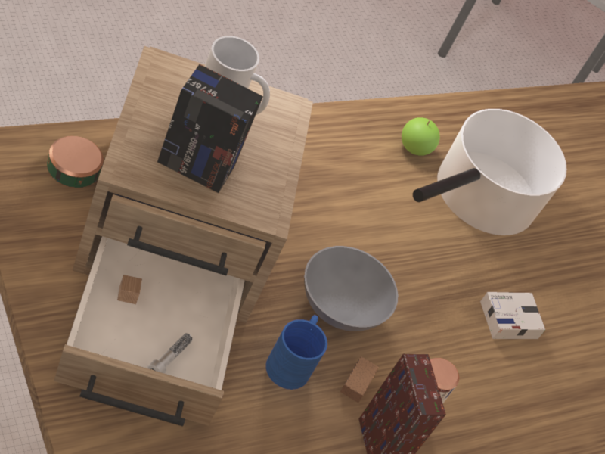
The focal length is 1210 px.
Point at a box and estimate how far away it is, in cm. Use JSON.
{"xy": [209, 128], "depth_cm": 162.2}
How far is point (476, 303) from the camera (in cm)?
201.3
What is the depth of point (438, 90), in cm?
348.6
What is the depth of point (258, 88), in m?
1.860
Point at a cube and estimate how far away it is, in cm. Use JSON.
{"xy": [129, 289], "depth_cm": 175.4}
